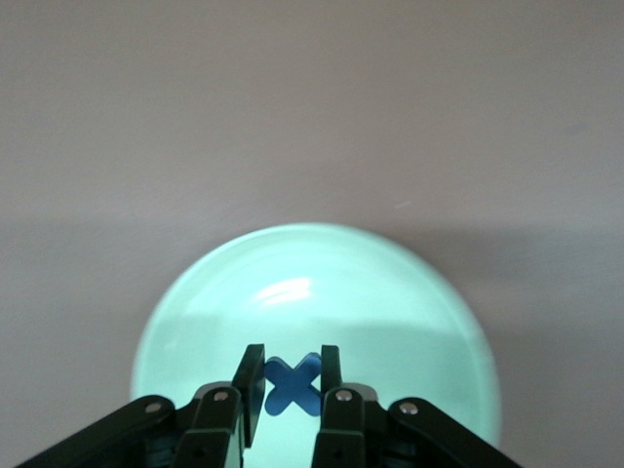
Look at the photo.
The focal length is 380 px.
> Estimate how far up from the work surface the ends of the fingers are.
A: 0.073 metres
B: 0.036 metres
A: 0.073 metres
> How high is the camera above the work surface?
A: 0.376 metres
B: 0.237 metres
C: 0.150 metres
B: 0.237 metres
